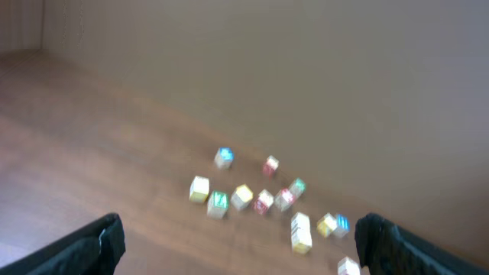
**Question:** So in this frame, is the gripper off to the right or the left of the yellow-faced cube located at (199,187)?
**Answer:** right

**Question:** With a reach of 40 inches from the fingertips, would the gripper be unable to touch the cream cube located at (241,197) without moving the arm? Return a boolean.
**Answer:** false

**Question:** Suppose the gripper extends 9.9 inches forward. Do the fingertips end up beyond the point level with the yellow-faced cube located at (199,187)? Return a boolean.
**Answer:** false

